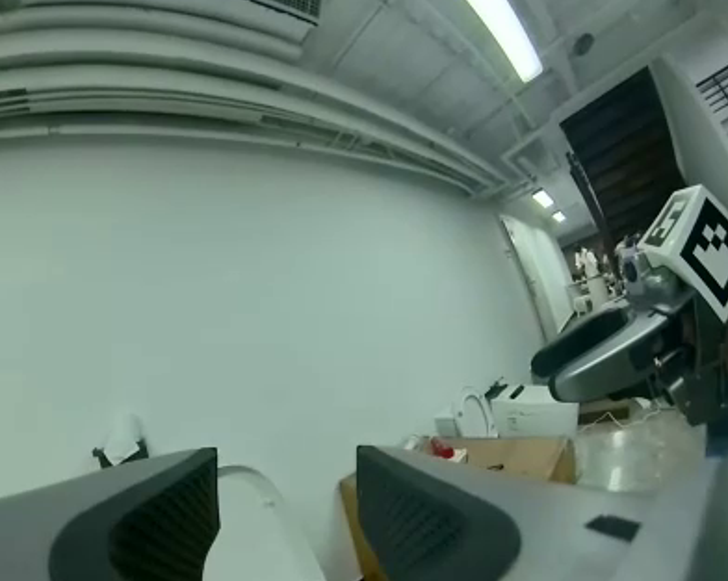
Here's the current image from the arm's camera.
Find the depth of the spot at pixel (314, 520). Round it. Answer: about 99 cm
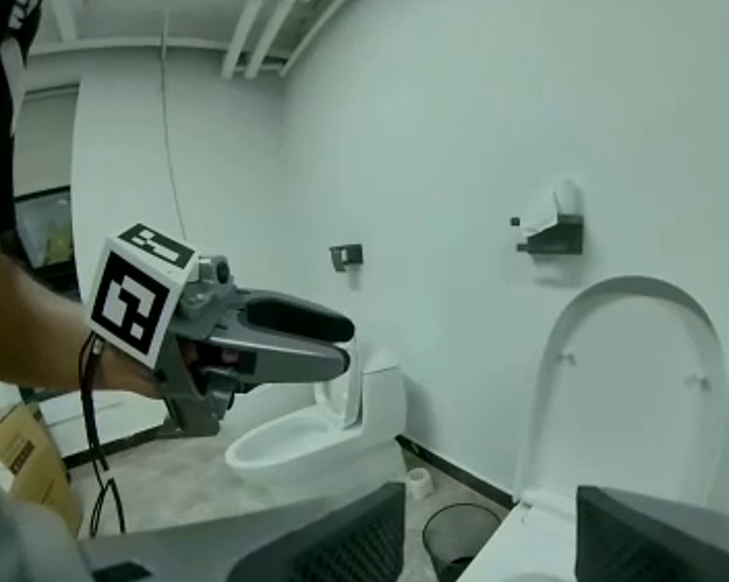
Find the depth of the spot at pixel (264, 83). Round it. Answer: about 256 cm
